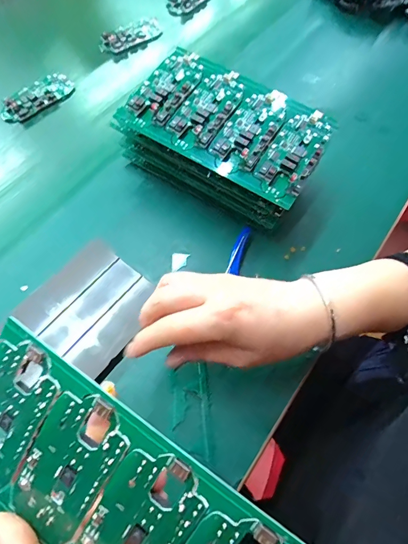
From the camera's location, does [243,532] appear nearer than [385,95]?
Yes

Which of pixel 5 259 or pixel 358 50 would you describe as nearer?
pixel 5 259

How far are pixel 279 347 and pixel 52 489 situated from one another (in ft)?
0.521

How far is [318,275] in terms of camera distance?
305 mm

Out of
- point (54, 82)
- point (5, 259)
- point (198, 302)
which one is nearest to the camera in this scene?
point (198, 302)

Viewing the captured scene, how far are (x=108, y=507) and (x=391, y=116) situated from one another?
1010mm

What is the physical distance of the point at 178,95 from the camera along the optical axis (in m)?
0.360

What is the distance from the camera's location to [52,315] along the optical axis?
13.34 inches

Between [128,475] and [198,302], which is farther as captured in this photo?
[198,302]

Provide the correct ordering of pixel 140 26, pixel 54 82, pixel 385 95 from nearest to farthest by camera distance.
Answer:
pixel 54 82 < pixel 140 26 < pixel 385 95

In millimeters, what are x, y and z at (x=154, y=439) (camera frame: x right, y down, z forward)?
(-25, 83, 188)

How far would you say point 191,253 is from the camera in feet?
1.274

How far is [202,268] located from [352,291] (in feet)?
0.490

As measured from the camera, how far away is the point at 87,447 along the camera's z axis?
0.663 feet

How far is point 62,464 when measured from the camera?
20.9cm

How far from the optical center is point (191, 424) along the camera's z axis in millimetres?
315

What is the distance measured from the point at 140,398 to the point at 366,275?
214 millimetres

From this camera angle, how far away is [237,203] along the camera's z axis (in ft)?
1.221

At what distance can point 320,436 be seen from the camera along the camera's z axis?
1.240 ft

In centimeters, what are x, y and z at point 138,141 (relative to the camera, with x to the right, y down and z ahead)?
(-6.6, -13.2, 38.0)

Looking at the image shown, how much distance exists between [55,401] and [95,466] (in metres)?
0.040

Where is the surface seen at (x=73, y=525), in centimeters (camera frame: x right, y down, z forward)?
(-7.2, 14.0, 21.0)

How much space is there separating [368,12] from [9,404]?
2.140 ft
